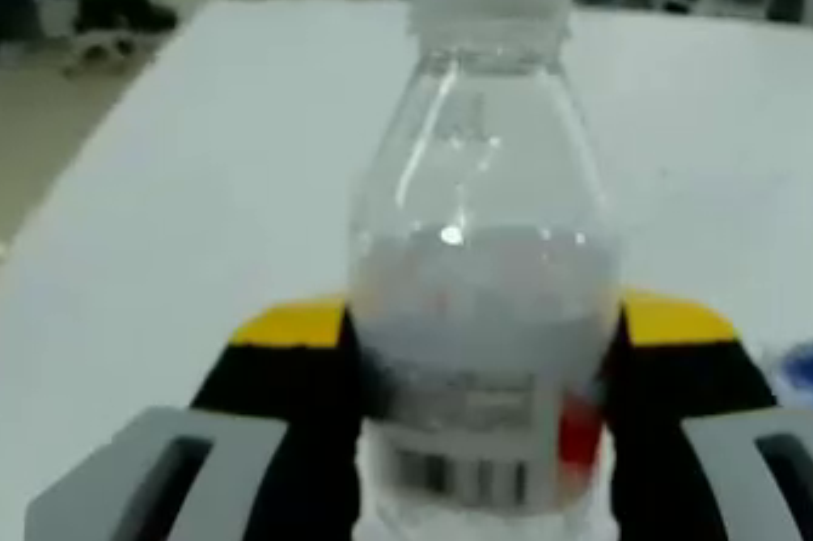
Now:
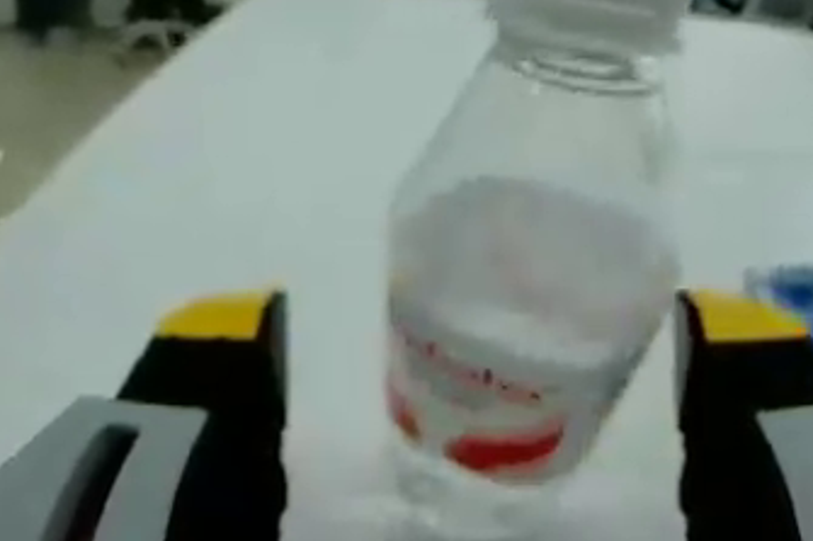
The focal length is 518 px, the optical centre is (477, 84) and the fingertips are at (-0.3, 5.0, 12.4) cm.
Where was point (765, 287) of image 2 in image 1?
[779, 367]
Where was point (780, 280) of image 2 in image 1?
[794, 358]
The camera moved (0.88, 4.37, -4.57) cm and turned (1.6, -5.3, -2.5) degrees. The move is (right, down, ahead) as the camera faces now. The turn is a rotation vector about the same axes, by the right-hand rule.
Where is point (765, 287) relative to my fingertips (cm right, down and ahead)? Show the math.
In image 1: (779, 367)
Lens distortion: too large to triangulate
Depth ≈ 22.1 cm
Right of the camera ≈ 14.8 cm
Down from the camera ≈ 10.5 cm
Offset = (right, down, depth) − fingertips = (14.8, 10.5, 22.1) − (-0.3, 5.0, 12.4) = (15.1, 5.5, 9.7) cm
Between the fingers? no
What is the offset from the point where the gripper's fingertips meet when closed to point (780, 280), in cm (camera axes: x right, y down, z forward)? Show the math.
In image 1: (794, 358)
Lens distortion: too large to triangulate
Depth ≈ 22.3 cm
Right of the camera ≈ 15.9 cm
Down from the camera ≈ 10.3 cm
Offset = (right, down, depth) − fingertips = (15.9, 10.3, 22.3) − (-0.3, 5.0, 12.4) = (16.2, 5.3, 9.9) cm
Between the fingers? no
